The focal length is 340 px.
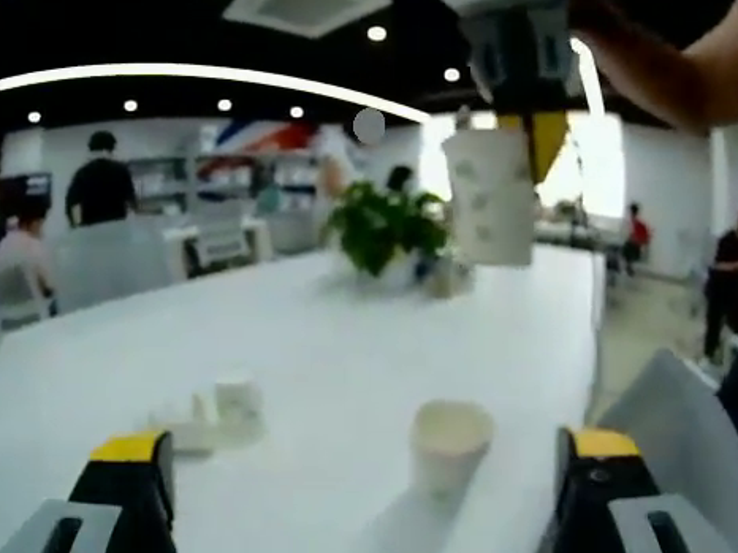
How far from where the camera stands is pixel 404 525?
24.7 centimetres

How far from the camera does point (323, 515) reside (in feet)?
0.844

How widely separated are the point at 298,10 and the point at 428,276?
2.293 m

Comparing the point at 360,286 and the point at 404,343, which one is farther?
the point at 360,286

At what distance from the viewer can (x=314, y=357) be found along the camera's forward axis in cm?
57.9

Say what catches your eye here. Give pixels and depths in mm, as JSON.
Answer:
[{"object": "white table", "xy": [287, 330], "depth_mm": 694}, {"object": "single paper cup", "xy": [450, 446], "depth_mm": 245}, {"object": "potted plant", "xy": [382, 227], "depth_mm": 819}]

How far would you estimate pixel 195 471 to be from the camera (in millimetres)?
293

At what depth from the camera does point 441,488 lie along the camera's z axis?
24.5 cm

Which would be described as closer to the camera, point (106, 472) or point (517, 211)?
point (106, 472)

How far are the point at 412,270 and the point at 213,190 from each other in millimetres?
4930

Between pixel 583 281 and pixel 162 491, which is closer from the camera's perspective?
pixel 162 491

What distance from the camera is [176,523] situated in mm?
218

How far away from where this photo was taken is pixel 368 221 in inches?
32.57

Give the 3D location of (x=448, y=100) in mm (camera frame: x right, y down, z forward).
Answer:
(1445, -3126, 5310)

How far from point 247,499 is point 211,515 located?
0.141ft

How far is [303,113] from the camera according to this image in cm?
592.8

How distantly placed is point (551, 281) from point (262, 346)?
0.978 m

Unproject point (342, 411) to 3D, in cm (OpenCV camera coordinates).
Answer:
(-3.4, 18.1, 42.9)
